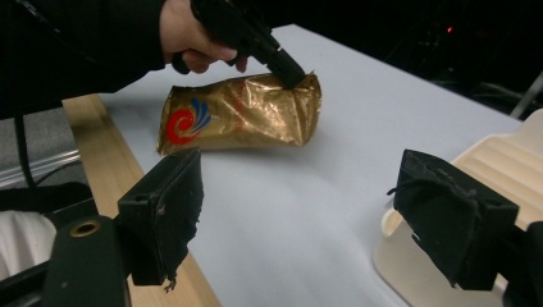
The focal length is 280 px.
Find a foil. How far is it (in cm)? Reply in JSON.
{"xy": [236, 113], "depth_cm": 31.3}
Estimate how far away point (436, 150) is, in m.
0.36
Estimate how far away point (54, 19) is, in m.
0.26
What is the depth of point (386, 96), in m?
0.47
